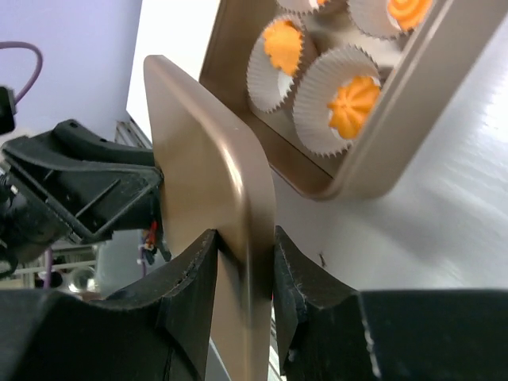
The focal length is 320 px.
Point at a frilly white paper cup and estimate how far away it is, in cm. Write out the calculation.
Location: (341, 63)
Endpoints: (311, 150), (353, 46)
Size in pixels = √((353 − 311)² + (150 − 46)²) = 112 px
True size ≈ 7.2 cm
Depth = focal length × true size ÷ size in pixels = 320 × 7.2 ÷ 112 = 20.6 cm
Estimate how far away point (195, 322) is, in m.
0.084
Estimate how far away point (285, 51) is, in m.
0.239
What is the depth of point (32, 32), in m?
0.546
